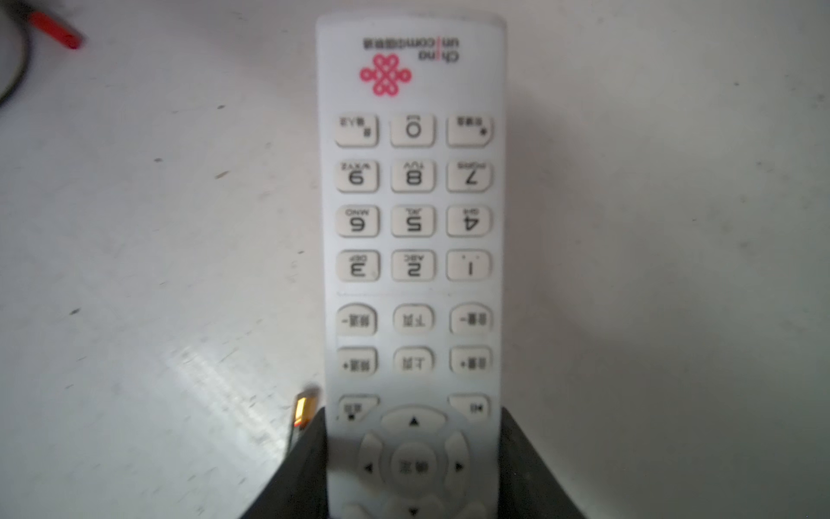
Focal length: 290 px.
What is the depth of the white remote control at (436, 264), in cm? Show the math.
Physical size ≈ 4.6 cm
Edges: (324, 265), (502, 264)
Size in pixels = √((502 − 324)² + (265 − 264)²) = 178 px
Depth = focal length × physical size / size in pixels = 290 × 4.6 / 178 = 7.5 cm
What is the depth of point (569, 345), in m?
0.170
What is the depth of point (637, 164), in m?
0.190
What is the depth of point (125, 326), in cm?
16.2
